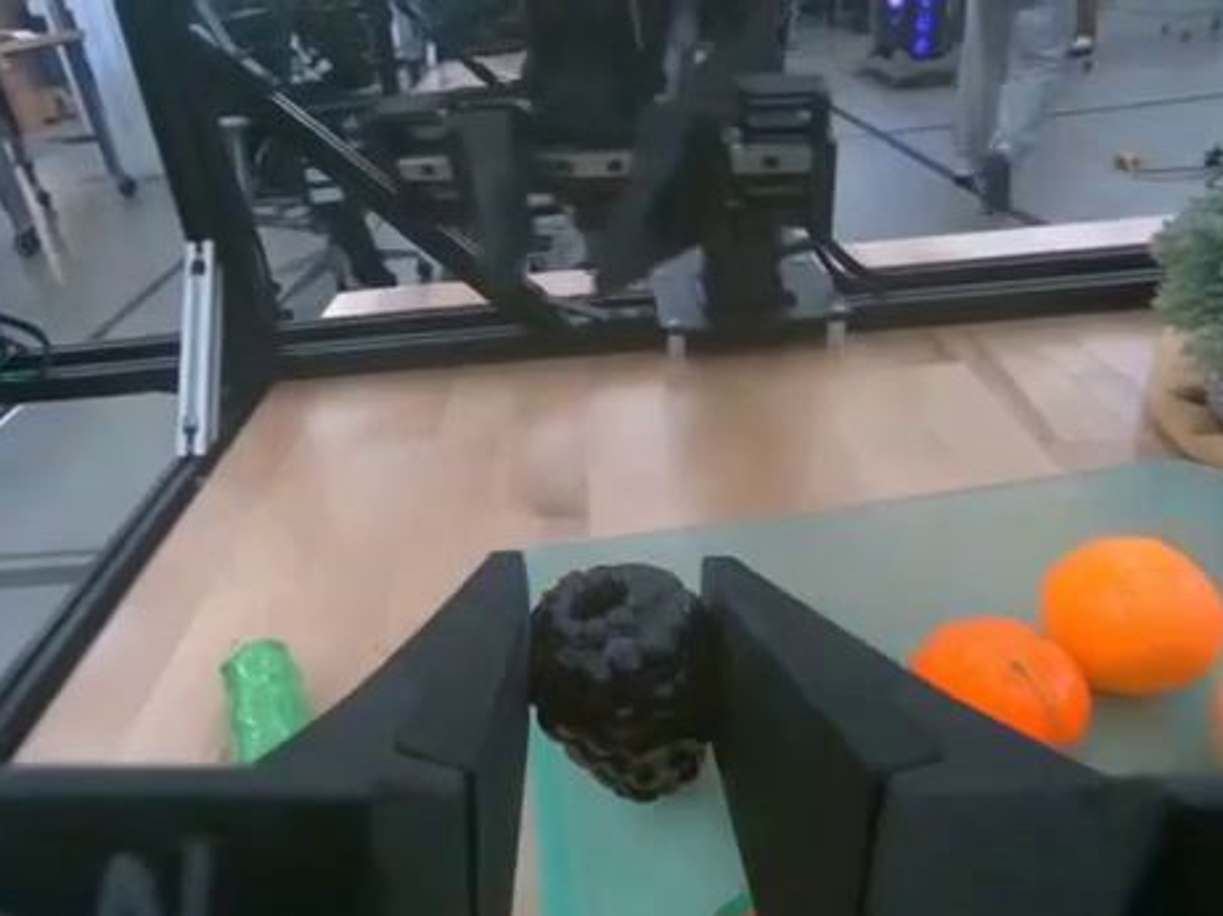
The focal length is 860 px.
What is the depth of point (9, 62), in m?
4.454
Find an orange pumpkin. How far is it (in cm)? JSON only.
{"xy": [988, 660], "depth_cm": 27.6}
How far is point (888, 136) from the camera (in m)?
4.273
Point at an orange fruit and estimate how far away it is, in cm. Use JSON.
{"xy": [1136, 612], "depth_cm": 27.7}
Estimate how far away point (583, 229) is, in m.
0.371
